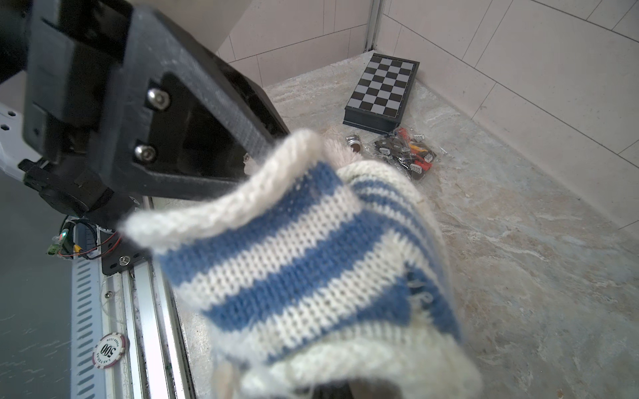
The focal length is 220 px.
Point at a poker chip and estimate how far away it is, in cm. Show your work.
Position in the image: (107, 351)
Opposite edges: (98, 342), (120, 359)
Apparent span = √((120 − 98)² + (359 − 342)²) = 28 px
Actual span ≈ 4.0 cm
Distance = focal length × actual span ÷ apparent span = 220 × 4.0 ÷ 28 = 31.4 cm
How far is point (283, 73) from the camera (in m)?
0.691
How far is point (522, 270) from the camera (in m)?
0.360
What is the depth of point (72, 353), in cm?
30.7
